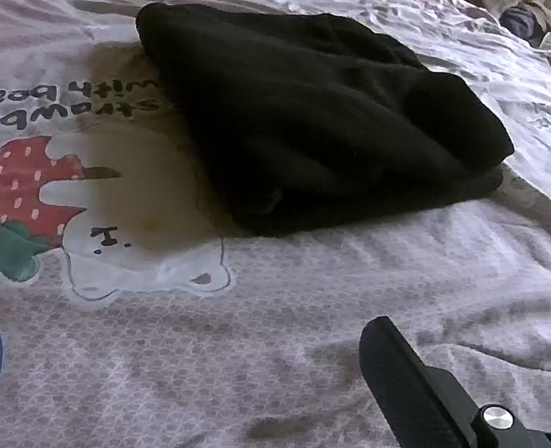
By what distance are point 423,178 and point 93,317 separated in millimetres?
177

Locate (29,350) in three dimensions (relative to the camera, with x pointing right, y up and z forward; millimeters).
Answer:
(-93, -51, 147)

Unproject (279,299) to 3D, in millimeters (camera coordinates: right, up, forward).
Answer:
(2, -32, 188)

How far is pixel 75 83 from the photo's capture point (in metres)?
0.293

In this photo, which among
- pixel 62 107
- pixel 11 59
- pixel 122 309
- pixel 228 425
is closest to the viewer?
pixel 228 425

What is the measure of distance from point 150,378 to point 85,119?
18.7 centimetres

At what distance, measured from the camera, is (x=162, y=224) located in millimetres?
213

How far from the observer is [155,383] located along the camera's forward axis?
151 millimetres

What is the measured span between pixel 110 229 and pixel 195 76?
3.90 inches

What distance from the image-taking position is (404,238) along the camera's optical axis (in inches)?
9.26

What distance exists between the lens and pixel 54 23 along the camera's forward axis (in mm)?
382

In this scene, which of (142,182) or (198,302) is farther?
(142,182)

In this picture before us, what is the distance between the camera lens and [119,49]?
34.5cm

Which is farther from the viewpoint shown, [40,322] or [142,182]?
[142,182]

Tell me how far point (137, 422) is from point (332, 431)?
71 mm

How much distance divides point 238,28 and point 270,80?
112mm

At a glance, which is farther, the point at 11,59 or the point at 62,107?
the point at 11,59

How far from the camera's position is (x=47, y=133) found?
0.819ft

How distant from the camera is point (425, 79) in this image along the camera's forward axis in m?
0.264

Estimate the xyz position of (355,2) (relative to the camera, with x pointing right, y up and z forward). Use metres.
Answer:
(0.135, 0.328, 0.606)

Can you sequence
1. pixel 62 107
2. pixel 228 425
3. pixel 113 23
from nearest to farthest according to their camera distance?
pixel 228 425, pixel 62 107, pixel 113 23

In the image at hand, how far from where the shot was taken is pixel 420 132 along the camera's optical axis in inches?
9.22

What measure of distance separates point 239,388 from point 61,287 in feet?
0.286
